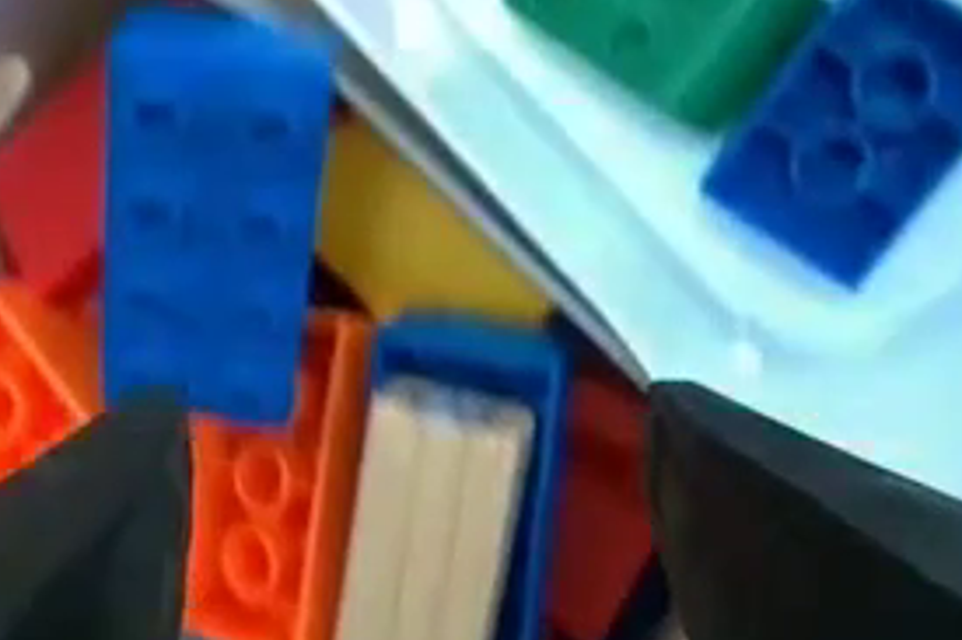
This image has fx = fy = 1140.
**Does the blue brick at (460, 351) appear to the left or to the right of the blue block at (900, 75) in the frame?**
left

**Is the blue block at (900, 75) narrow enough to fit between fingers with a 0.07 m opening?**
yes

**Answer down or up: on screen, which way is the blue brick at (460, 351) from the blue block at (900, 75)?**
down

